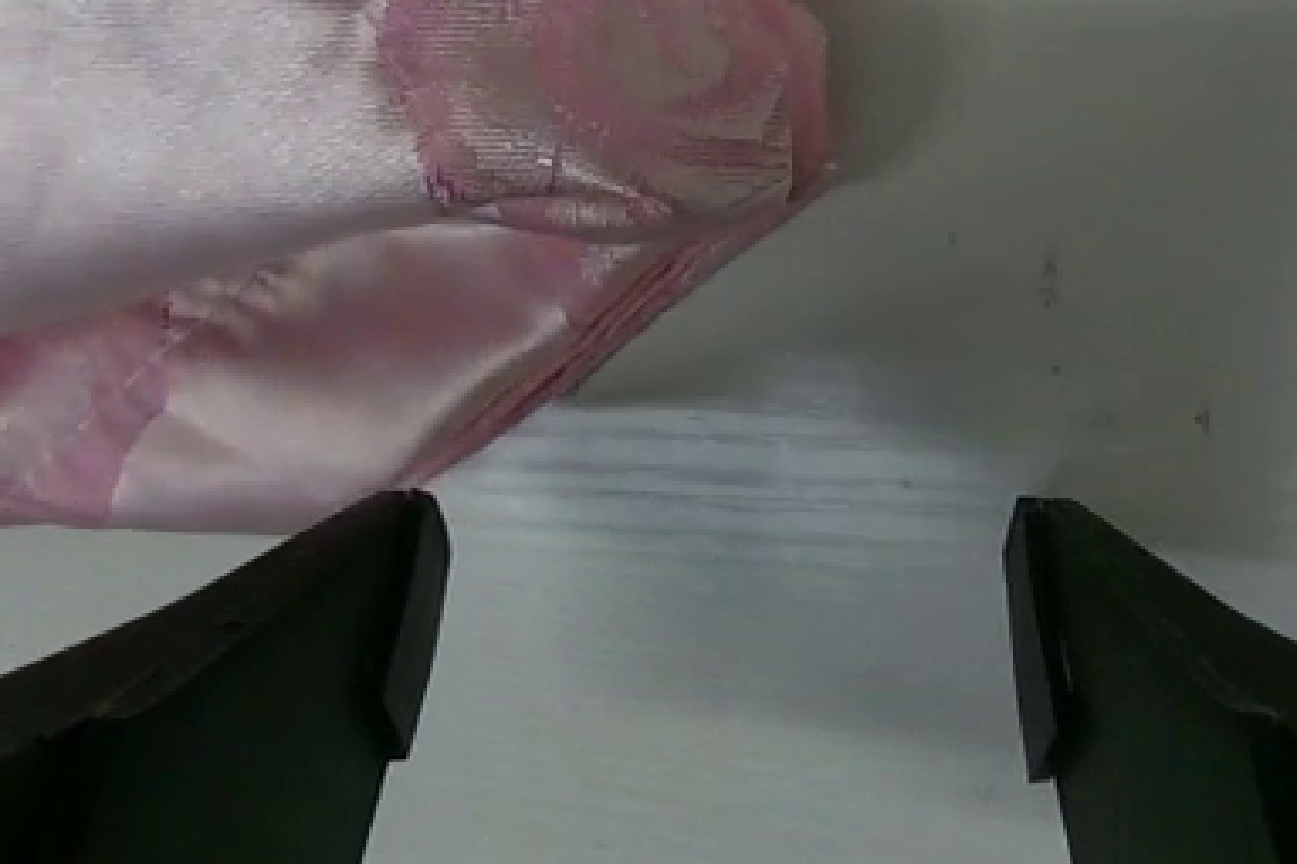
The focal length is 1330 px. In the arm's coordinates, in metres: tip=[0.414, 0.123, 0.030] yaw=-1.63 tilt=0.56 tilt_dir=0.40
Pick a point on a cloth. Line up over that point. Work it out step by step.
Cloth: at (225, 18)
Going straight down, the gripper lands at: (750, 479)
Error right in the image ≈ -0.039 m
Error up in the image ≈ 0.057 m
Image right, in the arm's axes = (cos(yaw), sin(yaw)) = (cos(-1.63), sin(-1.63)) = (-0.059, -0.998)
Image up, in the arm's axes = (-sin(yaw), cos(yaw)) = (0.998, -0.059)
Move = error right × image right + error up × image up = -0.039 × (-0.059, -0.998) + 0.057 × (0.998, -0.059) = (0.059, 0.036) m
Goal = tip + move = (0.414, 0.123) + (0.059, 0.036) = (0.473, 0.159) m
Length of the move = √(0.059² + 0.036²) = 0.069 m
Lined up before the move (within 0.02 m)? 0.069 ≥ 0.02, so no
